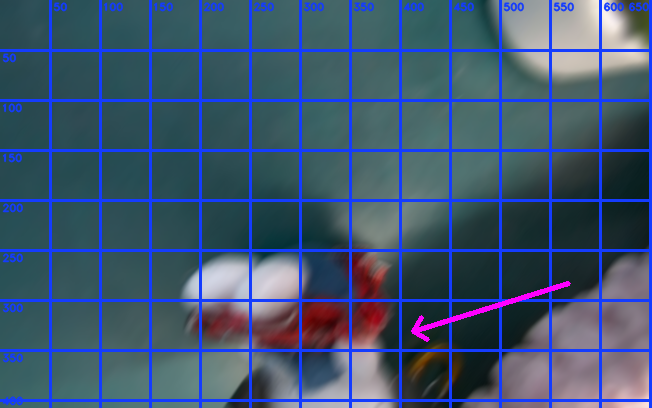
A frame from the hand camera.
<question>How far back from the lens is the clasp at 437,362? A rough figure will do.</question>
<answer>129 mm</answer>
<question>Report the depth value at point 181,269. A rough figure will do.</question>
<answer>105 mm</answer>
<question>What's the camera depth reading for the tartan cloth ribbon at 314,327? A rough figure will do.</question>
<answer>81 mm</answer>
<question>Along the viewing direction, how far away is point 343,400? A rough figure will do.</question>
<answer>77 mm</answer>
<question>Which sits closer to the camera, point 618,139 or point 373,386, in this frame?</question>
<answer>point 373,386</answer>
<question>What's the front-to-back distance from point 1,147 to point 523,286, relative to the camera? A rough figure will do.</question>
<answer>42 mm</answer>
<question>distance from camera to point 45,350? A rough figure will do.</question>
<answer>101 mm</answer>
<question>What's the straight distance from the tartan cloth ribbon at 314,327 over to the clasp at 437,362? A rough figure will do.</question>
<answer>80 mm</answer>
